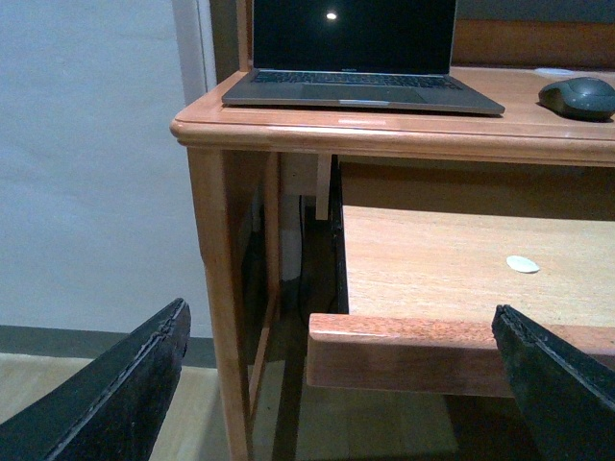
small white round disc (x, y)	(524, 264)
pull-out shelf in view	True
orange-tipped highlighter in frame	False
